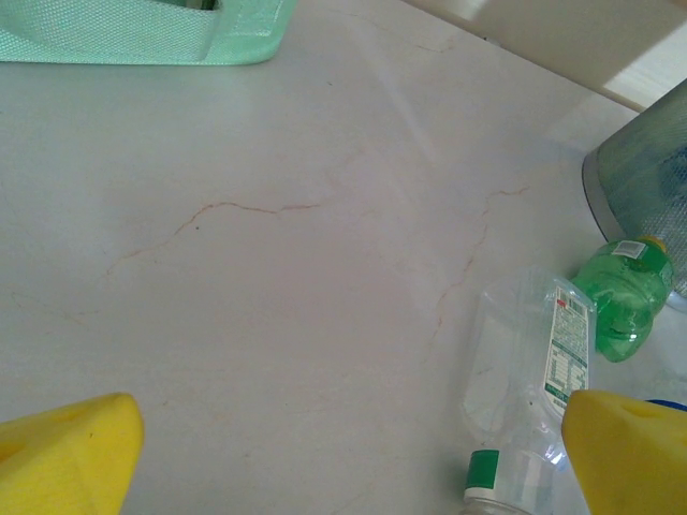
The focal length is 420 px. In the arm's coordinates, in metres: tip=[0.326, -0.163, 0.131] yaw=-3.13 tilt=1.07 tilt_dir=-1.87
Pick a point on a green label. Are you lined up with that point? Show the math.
Green label: pixel (483, 460)
Where the gripper would land, going straight down: (222, 460)
Error right in the image ≈ 0.122 m
Error up in the image ≈ 0.002 m
Image right, in the arm's axes = (cos(yaw), sin(yaw)) = (cos(-3.13), sin(-3.13)) = (-1.000, -0.012)
Image up, in the arm's axes = (-sin(yaw), cos(yaw)) = (0.012, -1.000)
Move = error right × image right + error up × image up = 0.122 × (-1.000, -0.012) + 0.002 × (0.012, -1.000) = (-0.122, -0.003) m
New position = tip + move = (0.326, -0.163) + (-0.122, -0.003) = (0.204, -0.166) m
Length of the move = √((-0.122)² + (-0.003)²) = 0.122 m
Lined up (within 0.02 m)? 0.122 ≥ 0.02, so no
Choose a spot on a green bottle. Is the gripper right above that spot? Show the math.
Green bottle: pixel (626, 278)
Where the gripper would land, going straight down: (222, 460)
Error right in the image ≈ 0.254 m
Error up in the image ≈ 0.121 m
Image right, in the arm's axes = (cos(yaw), sin(yaw)) = (cos(-3.13), sin(-3.13)) = (-1.000, -0.012)
Image up, in the arm's axes = (-sin(yaw), cos(yaw)) = (0.012, -1.000)
Move = error right × image right + error up × image up = 0.254 × (-1.000, -0.012) + 0.121 × (0.012, -1.000) = (-0.253, -0.124) m
New position = tip + move = (0.326, -0.163) + (-0.253, -0.124) = (0.073, -0.287) m
Length of the move = √((-0.253)² + (-0.124)²) = 0.282 m
Lined up (within 0.02 m)? 0.282 ≥ 0.02, so no
